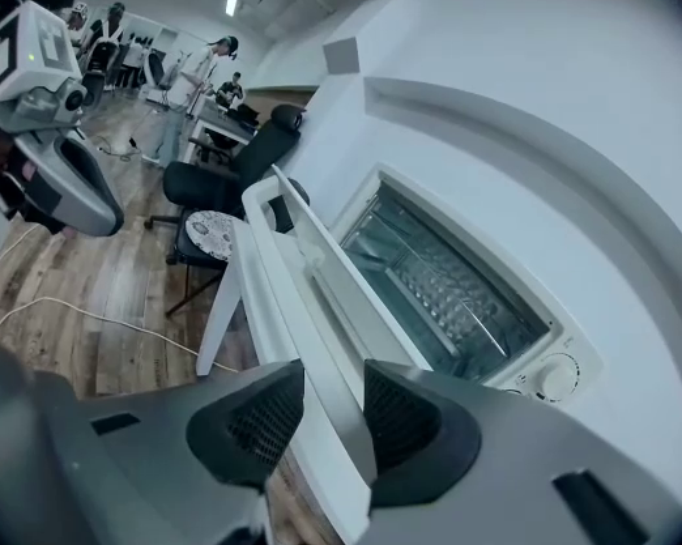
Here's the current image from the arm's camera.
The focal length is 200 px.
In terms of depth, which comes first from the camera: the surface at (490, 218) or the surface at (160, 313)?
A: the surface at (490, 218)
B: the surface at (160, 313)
A
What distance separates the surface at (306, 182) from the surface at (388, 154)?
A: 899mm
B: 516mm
B
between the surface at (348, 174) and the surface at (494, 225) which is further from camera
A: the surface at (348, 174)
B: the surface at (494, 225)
A
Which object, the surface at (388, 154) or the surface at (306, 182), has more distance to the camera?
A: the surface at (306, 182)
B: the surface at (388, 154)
A
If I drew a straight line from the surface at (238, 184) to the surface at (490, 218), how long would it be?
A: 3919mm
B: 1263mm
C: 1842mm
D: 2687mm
B
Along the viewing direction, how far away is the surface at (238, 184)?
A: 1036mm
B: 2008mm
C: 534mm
A
